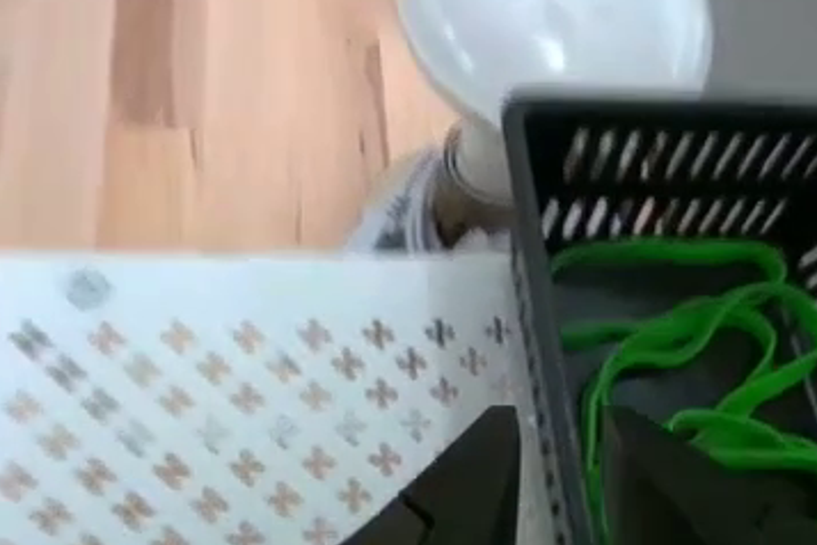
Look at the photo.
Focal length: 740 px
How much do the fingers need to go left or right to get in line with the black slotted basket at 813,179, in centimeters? 7 cm right
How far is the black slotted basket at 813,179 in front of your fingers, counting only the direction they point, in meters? 0.10 m
